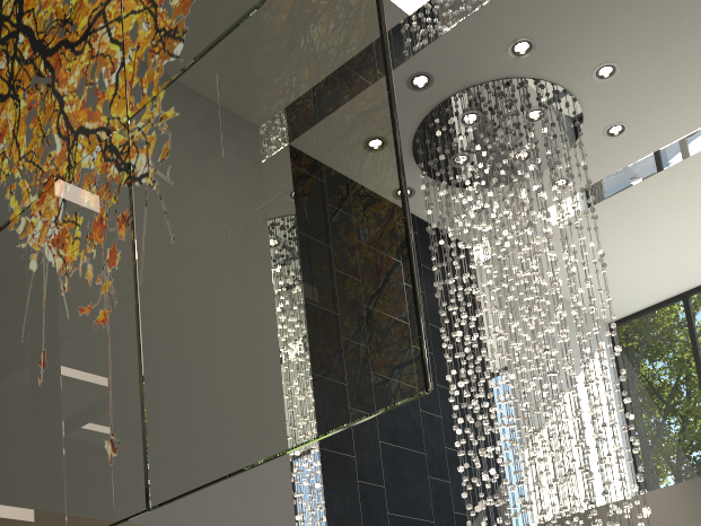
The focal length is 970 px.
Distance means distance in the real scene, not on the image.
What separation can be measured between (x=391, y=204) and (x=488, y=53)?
636 cm

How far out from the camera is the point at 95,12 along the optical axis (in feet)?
5.28

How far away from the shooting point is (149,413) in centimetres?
124

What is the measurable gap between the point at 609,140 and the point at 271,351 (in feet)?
24.4

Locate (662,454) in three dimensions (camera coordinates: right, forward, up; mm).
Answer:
(3312, 10146, -1964)

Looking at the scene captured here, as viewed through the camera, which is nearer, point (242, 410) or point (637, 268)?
point (242, 410)

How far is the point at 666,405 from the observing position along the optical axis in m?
10.3

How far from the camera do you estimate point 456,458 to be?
7.83m

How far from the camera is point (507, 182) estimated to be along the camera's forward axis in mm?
8134

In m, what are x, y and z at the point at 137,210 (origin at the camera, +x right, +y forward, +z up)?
(-0.29, 1.39, 0.06)

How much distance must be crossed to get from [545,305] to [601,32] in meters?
1.84

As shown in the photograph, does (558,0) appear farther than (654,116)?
No

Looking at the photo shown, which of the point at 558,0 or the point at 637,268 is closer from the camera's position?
the point at 558,0

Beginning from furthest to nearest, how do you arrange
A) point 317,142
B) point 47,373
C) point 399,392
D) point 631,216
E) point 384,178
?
point 631,216, point 47,373, point 317,142, point 384,178, point 399,392

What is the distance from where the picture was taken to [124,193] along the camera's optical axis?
1.42m

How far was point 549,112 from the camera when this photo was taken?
7790 mm

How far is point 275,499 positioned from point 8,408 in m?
4.79

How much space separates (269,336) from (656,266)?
9485mm

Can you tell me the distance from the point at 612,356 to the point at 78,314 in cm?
566

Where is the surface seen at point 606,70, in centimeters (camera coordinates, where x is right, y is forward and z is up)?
(183, 754, 131)

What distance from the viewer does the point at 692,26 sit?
23.5 feet

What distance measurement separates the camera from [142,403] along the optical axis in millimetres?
1260

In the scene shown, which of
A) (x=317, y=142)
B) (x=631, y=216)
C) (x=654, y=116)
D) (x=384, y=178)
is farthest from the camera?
(x=631, y=216)
